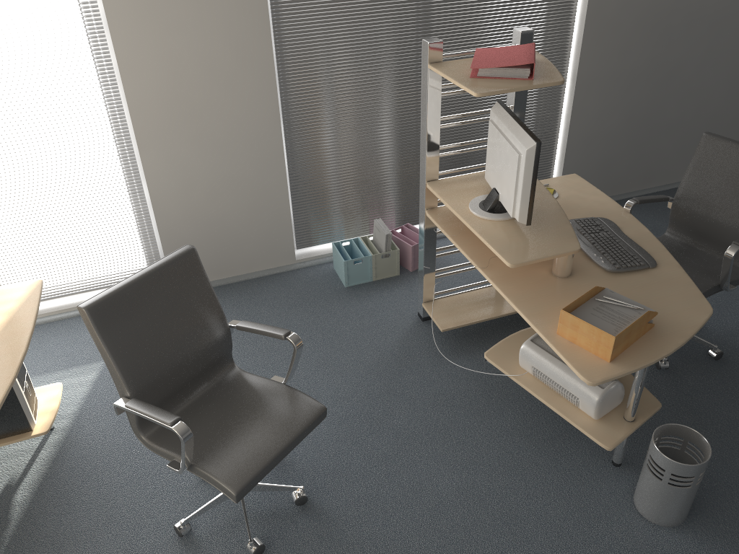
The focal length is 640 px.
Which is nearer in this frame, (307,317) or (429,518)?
(429,518)

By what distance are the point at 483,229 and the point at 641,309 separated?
0.73 meters

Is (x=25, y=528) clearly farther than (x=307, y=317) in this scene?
No

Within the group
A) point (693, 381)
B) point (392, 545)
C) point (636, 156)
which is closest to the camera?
point (392, 545)

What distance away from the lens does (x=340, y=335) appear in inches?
143

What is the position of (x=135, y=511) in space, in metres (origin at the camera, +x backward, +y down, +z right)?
(-2.69, 0.98, -0.98)

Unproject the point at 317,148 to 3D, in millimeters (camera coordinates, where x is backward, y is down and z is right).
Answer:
(-3925, -790, -316)

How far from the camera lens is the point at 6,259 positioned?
11.9 feet

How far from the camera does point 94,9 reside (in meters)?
3.14

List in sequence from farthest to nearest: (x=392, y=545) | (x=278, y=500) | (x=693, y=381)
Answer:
(x=693, y=381), (x=278, y=500), (x=392, y=545)

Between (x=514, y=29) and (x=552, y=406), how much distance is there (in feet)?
5.73

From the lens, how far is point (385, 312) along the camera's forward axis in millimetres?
3792

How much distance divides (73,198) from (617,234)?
9.46ft

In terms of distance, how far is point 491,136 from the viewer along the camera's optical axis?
2918 mm

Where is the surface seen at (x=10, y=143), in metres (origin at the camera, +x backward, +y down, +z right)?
(-3.32, -0.69, -1.86)

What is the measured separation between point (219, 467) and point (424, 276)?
171 centimetres

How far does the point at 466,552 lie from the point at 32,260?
286cm

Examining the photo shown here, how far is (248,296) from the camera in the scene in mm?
3975

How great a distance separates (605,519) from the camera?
8.51 feet

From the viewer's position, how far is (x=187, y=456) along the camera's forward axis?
211 cm

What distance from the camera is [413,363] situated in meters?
3.41

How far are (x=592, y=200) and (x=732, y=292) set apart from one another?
1.26 m

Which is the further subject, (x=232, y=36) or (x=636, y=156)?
(x=636, y=156)
